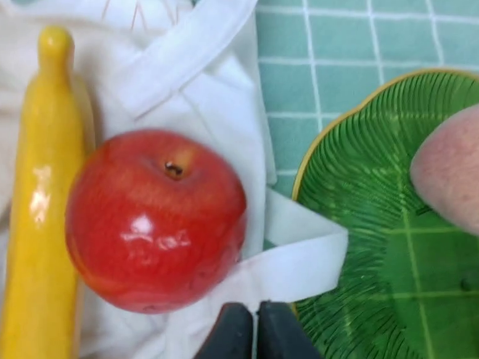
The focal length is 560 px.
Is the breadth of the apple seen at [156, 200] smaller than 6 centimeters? no
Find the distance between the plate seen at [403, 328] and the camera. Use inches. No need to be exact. It's about 13 inches away.
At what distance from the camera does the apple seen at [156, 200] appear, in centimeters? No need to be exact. Looks like 21 centimeters.
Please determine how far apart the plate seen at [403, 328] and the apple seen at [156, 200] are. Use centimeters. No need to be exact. It comes to 18 centimeters.
